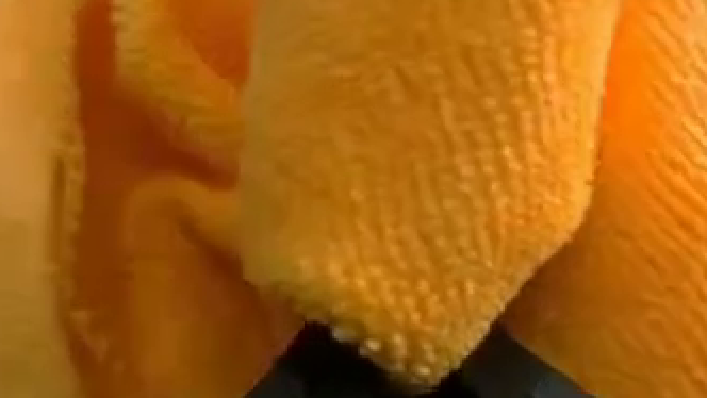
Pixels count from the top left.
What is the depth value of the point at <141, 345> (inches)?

About 3.6 in

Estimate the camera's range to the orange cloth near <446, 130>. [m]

About 0.075 m

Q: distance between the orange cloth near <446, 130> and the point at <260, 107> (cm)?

About 2.2 cm

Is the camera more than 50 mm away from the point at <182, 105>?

Yes

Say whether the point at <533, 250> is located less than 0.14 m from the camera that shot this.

Yes

